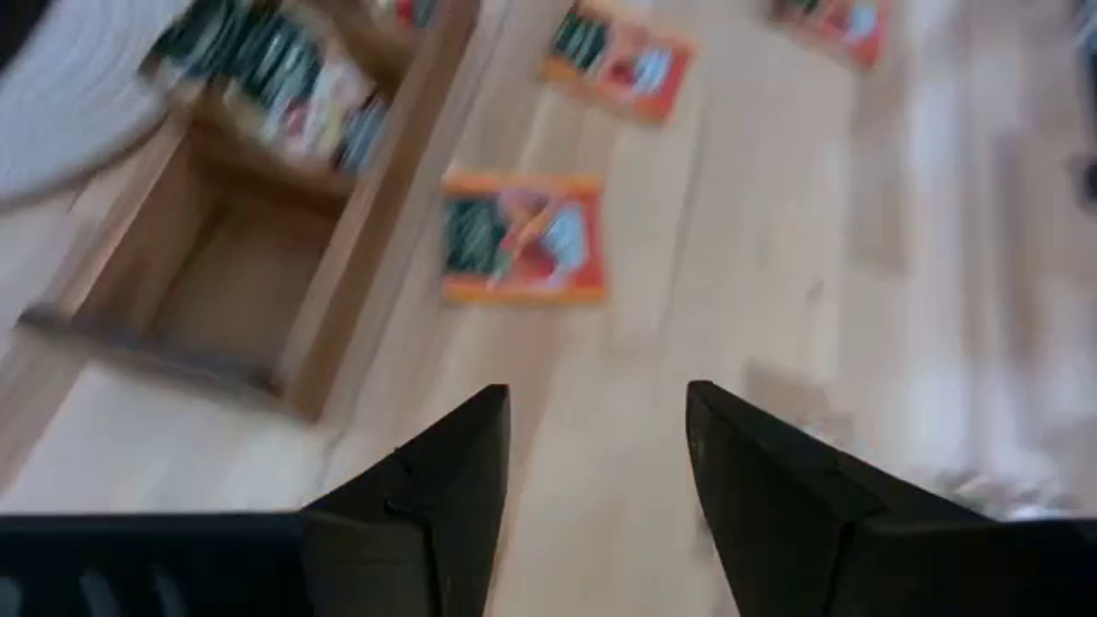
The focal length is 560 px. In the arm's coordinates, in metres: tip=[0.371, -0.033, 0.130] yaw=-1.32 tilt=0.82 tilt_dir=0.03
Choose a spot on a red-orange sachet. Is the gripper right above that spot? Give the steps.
Red-orange sachet: at (523, 240)
Spot straight below the gripper: (507, 497)
Error right in the picture ~ 0.002 m
Error up in the picture ~ 0.112 m
Picture right, in the arm's axes = (cos(yaw), sin(yaw)) = (cos(-1.32), sin(-1.32)) = (0.248, -0.969)
Picture up, in the arm's axes = (-sin(yaw), cos(yaw)) = (0.969, 0.248)
Move = error right * picture right + error up * picture up = 0.002 * (0.248, -0.969) + 0.112 * (0.969, 0.248) = (0.109, 0.026) m
New position = tip + move = (0.371, -0.033) + (0.109, 0.026) = (0.480, -0.007) m
Length of the move = sqrt(0.109**2 + 0.026**2) = 0.112 m
Lined up (within 0.02 m)? 0.112 >= 0.02, so no
